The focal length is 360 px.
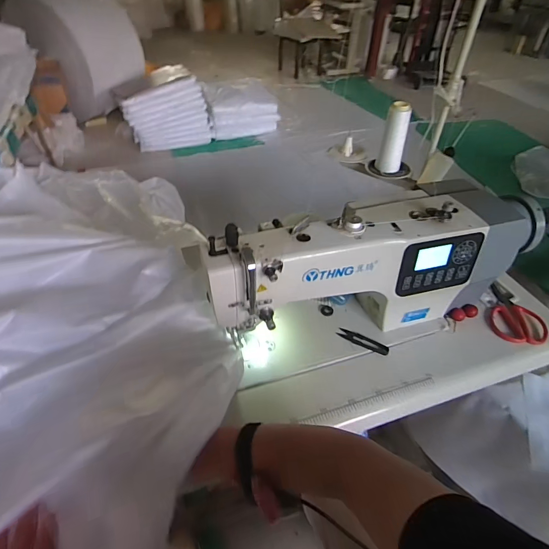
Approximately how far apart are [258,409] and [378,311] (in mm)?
284

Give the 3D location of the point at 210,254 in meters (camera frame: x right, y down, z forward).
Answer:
(-0.091, -0.028, 0.509)

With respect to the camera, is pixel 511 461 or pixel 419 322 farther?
pixel 511 461

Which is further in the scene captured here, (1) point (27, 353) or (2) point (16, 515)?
(1) point (27, 353)

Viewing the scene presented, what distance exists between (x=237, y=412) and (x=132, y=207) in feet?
3.552

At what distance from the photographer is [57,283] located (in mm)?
661

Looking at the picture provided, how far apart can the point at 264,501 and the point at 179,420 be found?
0.453 feet

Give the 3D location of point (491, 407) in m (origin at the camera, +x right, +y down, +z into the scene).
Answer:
(0.522, 0.319, 0.865)

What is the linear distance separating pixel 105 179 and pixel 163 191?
44.4 cm

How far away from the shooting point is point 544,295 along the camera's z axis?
182.3 centimetres

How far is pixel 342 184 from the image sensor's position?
7.759ft

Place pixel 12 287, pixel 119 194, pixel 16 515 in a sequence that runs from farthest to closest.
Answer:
1. pixel 119 194
2. pixel 12 287
3. pixel 16 515

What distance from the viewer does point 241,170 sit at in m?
2.654

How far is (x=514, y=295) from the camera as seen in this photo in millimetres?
780

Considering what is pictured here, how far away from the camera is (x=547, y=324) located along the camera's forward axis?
0.708 metres

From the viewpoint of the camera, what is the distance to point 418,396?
610 millimetres

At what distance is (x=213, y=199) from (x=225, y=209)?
12.3 cm

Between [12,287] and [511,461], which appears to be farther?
[511,461]

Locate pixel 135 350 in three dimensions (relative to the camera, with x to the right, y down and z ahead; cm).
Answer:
(-22.0, 12.0, 56.9)

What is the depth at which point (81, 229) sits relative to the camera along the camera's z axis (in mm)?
736

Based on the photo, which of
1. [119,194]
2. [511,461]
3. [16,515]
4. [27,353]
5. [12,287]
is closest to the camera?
[16,515]

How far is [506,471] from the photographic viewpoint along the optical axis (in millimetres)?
836

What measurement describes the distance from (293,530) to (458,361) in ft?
2.651
